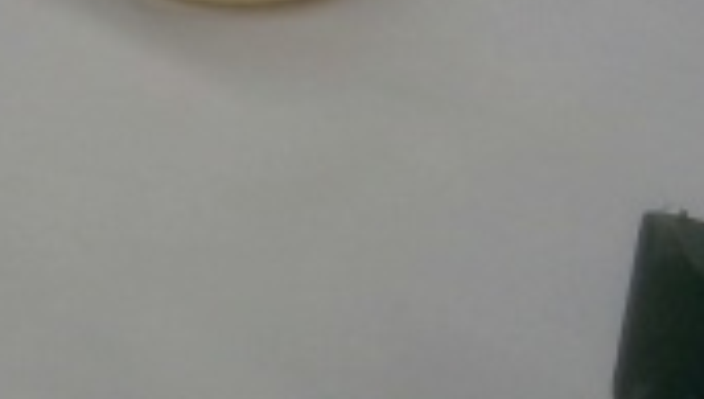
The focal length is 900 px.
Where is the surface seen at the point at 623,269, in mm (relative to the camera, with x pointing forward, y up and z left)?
(237, -17, -66)

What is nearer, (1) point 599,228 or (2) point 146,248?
(2) point 146,248

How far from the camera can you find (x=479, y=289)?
0.743 feet

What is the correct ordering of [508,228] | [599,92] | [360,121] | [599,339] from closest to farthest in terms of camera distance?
1. [599,339]
2. [508,228]
3. [360,121]
4. [599,92]

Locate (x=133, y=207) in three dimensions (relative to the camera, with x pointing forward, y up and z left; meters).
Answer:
(0.234, -0.002, 0.058)

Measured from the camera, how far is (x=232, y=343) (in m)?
0.204

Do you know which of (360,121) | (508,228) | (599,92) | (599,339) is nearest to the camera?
(599,339)

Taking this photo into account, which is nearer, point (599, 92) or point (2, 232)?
point (2, 232)

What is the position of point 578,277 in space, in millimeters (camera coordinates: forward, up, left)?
(234, -19, -54)

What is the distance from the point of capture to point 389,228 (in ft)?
0.787

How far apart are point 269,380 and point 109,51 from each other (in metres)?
0.143

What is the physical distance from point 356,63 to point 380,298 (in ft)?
0.340

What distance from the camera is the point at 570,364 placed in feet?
0.696

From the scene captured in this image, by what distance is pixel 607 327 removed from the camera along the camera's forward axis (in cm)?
22.2

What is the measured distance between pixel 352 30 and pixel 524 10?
0.213 ft

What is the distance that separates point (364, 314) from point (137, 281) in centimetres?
5.5

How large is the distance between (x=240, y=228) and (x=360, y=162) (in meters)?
0.044

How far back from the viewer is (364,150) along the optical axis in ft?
0.866

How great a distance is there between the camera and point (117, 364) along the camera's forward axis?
0.639ft

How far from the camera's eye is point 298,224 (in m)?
0.237

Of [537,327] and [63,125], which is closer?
[537,327]

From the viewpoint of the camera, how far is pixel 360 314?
0.707 feet

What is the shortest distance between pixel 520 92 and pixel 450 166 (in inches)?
1.87
